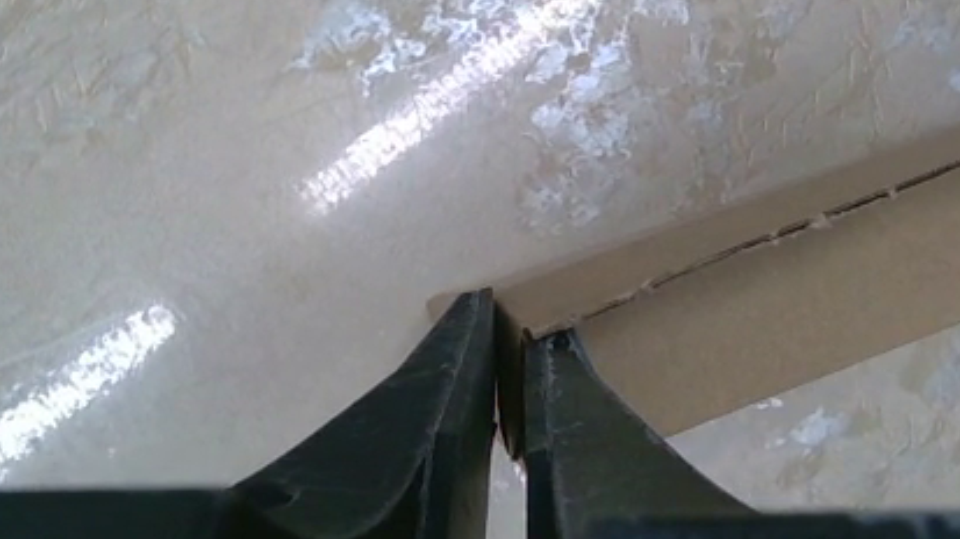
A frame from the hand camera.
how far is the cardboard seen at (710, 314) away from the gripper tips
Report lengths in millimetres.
around 33 mm

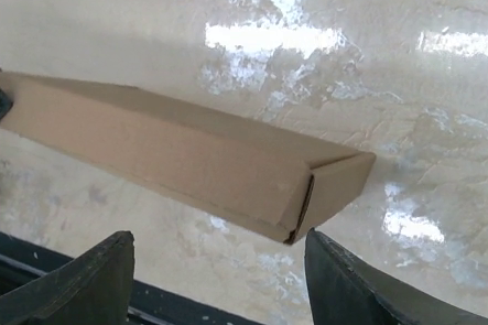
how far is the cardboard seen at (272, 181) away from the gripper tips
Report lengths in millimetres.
around 34 mm

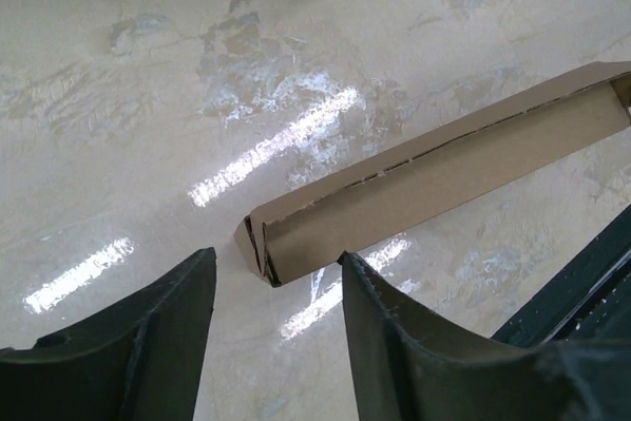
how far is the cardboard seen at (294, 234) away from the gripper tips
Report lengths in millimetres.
around 45 mm

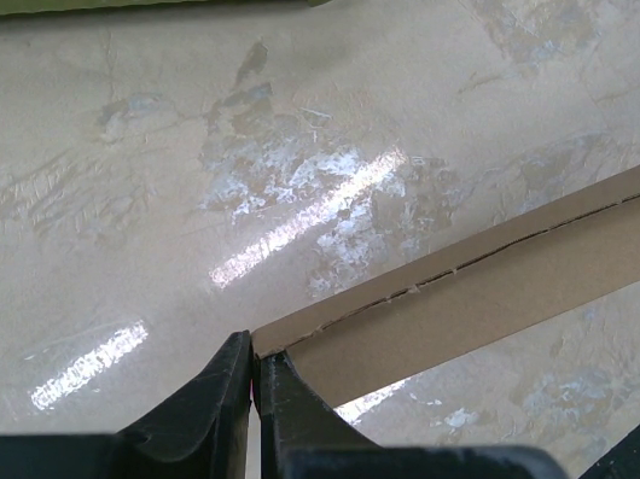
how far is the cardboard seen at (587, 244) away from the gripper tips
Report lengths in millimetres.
around 121 mm

